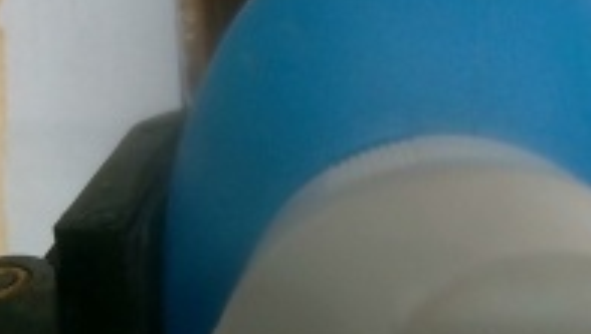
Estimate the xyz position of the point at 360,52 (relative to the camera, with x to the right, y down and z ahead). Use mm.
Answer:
(8, -14, 80)

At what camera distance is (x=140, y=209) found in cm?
9.3

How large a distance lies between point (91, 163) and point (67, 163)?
0.044 ft

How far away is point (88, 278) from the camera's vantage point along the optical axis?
8.8 centimetres

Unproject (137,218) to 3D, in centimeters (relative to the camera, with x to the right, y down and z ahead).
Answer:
(-2.2, 0.7, 9.1)

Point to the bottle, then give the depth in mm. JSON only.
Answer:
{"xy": [432, 73], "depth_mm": 78}

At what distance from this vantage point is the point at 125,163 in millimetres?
104

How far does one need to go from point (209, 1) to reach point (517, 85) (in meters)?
0.108

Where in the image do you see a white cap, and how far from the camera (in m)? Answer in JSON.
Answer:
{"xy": [477, 329], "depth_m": 0.055}

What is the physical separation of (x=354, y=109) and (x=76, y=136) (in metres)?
0.292

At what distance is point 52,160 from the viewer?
1.143ft

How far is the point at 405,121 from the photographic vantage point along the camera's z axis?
7.6 centimetres

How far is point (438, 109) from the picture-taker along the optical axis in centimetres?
7.6

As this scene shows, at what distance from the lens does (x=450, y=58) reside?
7.9 cm

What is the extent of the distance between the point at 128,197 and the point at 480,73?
0.168 ft

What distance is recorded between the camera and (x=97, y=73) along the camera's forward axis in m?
0.334
